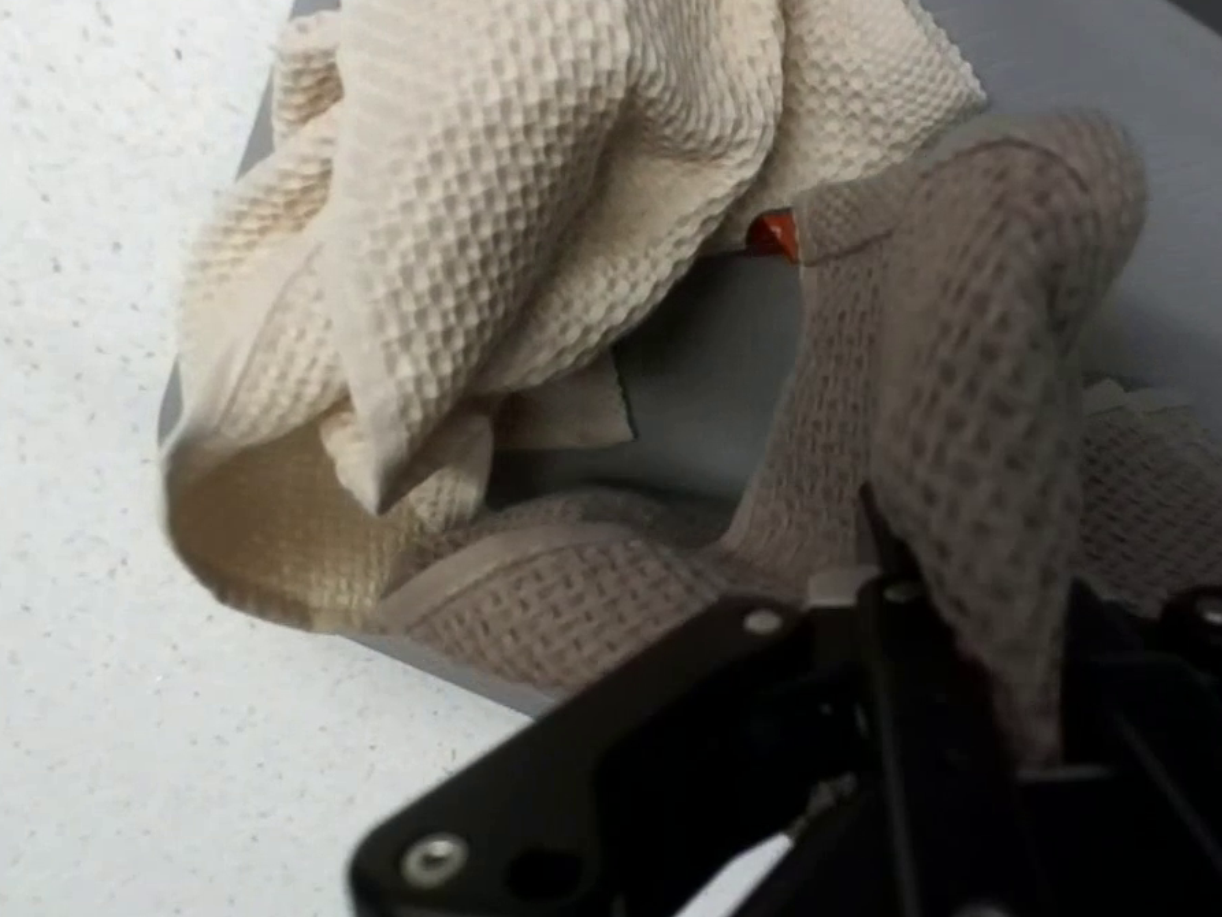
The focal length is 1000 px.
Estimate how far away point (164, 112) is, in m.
0.278
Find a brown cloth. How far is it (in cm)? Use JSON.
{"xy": [964, 396], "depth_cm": 12.7}
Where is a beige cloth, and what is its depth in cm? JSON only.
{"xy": [549, 115], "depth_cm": 20.9}
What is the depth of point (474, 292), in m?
0.209
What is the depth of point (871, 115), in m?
0.254
